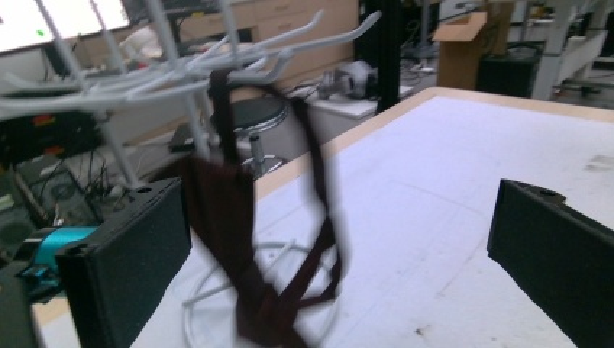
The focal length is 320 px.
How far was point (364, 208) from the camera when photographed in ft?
1.23

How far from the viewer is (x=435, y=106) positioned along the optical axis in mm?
619

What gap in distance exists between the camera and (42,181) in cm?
123.0

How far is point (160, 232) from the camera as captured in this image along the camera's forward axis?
0.07m

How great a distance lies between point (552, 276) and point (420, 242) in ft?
0.84

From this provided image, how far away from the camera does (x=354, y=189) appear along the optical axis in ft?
1.35

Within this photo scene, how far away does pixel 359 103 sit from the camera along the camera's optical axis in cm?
250.1

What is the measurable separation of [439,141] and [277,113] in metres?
0.84

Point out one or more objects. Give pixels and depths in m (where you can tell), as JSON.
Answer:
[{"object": "strap", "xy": [239, 239], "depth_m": 0.131}, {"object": "rack", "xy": [181, 65]}]

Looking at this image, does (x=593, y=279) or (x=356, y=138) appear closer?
(x=593, y=279)

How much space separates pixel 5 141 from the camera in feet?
6.46

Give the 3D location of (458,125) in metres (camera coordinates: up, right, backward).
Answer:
(0.083, 0.258, -0.536)

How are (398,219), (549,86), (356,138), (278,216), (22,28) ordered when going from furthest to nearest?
1. (549,86)
2. (22,28)
3. (356,138)
4. (278,216)
5. (398,219)

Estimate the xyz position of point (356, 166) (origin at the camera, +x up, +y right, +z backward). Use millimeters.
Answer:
(12, 73, -461)

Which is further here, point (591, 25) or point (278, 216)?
point (591, 25)

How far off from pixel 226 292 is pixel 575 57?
7.982ft

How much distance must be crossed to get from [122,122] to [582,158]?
5.687 ft

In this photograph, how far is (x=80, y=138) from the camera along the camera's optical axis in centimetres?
222.9
